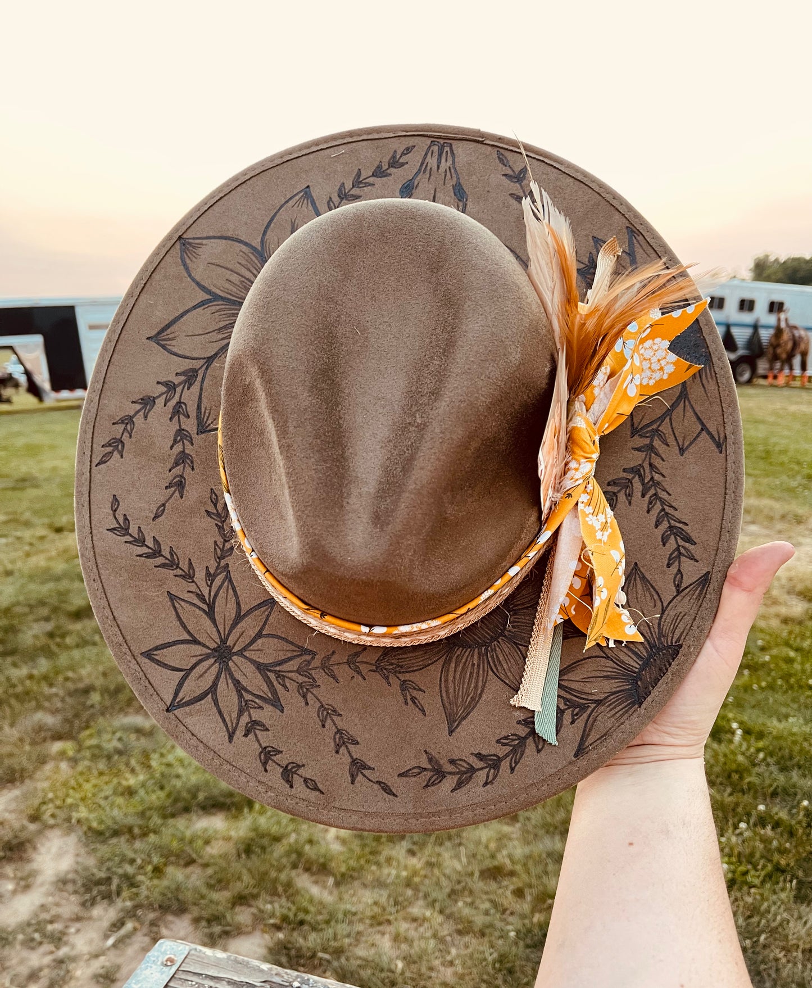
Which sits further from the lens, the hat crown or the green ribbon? The green ribbon.
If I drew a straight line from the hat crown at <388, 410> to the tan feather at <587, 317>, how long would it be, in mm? 131 mm.
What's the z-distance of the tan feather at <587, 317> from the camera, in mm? 505 mm.
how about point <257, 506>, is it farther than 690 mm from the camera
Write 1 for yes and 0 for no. 0
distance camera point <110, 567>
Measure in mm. 556 mm.
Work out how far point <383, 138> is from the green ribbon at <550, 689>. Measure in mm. 331 mm.
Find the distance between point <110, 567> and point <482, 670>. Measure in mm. 221 mm.
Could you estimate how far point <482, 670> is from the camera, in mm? 529 mm.
